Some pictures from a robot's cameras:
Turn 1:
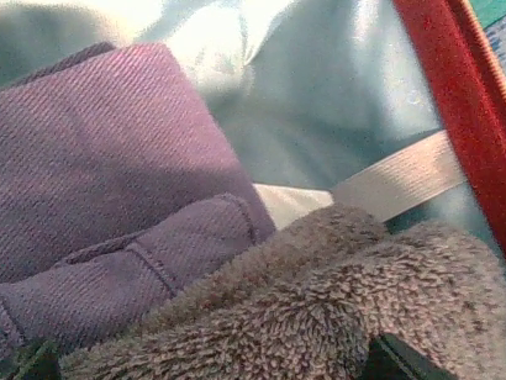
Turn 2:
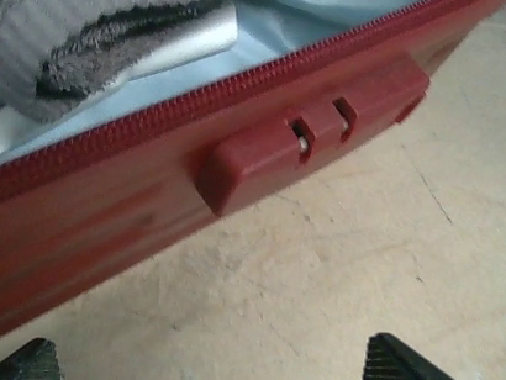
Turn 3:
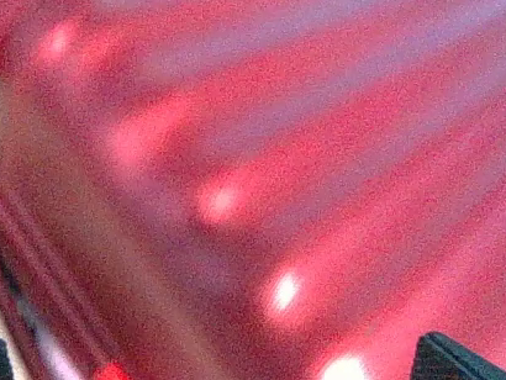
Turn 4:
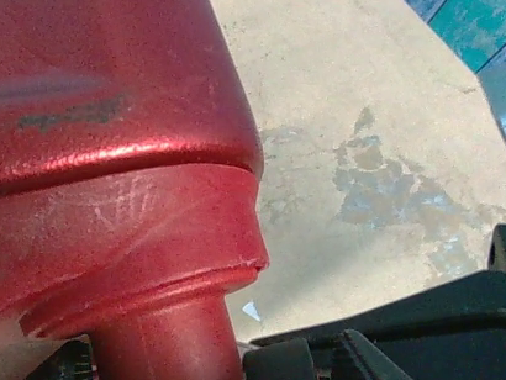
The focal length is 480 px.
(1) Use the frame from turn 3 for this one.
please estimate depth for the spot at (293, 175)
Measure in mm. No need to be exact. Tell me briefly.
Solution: 183 mm, roughly.
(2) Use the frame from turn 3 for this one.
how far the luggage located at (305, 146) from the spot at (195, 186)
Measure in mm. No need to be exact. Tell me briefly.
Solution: ~52 mm
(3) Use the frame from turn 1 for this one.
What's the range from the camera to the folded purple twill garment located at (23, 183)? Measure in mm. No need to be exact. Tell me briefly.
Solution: Maybe 117 mm.
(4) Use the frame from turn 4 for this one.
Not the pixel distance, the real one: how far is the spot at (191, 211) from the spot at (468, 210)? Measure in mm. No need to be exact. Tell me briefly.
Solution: About 383 mm apart.
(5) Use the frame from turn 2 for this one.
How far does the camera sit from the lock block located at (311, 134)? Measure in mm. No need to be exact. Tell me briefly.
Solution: Roughly 139 mm from the viewpoint.
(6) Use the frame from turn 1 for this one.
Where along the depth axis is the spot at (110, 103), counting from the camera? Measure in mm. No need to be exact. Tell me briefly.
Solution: About 138 mm from the camera.
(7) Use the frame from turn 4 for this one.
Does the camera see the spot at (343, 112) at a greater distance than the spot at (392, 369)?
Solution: yes
